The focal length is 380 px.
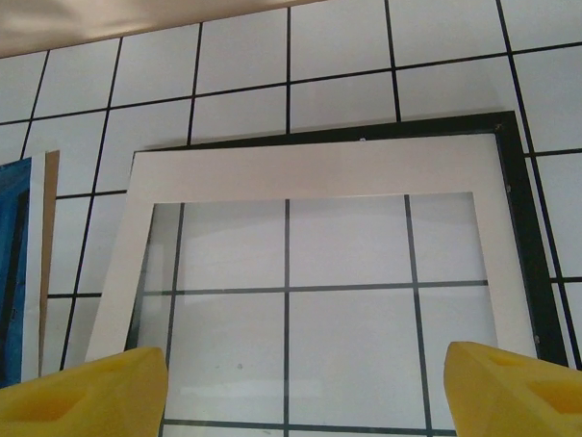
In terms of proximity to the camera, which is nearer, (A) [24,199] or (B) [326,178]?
(B) [326,178]

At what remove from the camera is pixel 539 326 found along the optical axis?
25.3 cm

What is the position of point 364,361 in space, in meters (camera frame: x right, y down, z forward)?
(0.053, 0.104, 0.275)

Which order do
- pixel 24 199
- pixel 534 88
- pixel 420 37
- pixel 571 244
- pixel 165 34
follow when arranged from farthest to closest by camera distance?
pixel 165 34 > pixel 24 199 > pixel 420 37 > pixel 534 88 > pixel 571 244

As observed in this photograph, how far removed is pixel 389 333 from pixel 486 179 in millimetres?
144

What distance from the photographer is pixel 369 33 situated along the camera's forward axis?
0.370 m

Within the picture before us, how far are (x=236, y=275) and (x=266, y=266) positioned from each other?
0.027m

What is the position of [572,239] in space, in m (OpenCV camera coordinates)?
(0.205, 0.015, 0.272)

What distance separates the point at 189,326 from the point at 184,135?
7.27 inches

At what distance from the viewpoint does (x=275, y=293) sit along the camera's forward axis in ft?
1.003

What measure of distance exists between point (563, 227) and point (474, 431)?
10.22 inches

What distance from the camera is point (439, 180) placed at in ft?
1.007

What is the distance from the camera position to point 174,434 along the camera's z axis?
28.6 centimetres

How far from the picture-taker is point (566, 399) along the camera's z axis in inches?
2.71

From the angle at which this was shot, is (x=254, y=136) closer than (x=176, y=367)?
No

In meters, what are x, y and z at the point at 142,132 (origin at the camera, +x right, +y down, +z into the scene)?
(-0.151, -0.088, 0.390)

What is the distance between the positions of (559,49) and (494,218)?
167 millimetres

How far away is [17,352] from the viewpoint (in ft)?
1.102

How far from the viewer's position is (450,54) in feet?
1.127

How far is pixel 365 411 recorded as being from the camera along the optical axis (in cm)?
26.4

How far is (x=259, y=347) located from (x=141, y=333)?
10.4 cm

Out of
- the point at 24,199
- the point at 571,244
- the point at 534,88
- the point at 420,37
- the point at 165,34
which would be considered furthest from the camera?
the point at 165,34

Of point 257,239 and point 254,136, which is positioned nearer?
point 257,239
